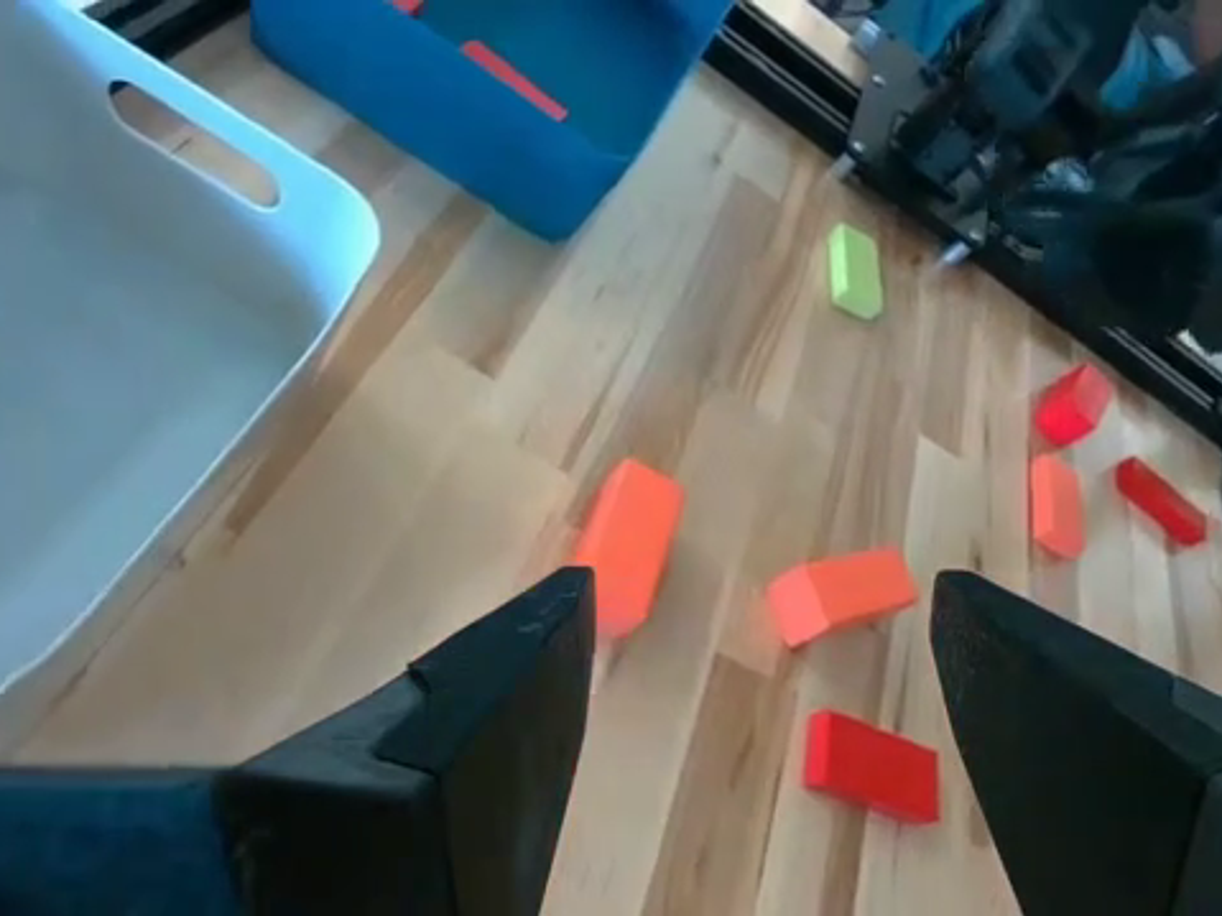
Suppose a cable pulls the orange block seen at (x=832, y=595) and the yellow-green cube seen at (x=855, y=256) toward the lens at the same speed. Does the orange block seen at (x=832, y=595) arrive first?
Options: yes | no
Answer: yes
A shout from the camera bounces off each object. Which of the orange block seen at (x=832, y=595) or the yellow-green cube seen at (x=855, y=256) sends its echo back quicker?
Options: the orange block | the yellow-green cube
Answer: the orange block
